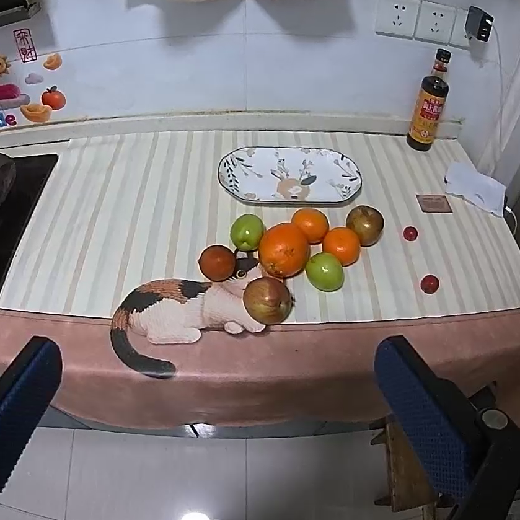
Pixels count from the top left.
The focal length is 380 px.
- How far does the empty oval patterned plate extend at its longest (mm)? Leave out the unit.
= 285
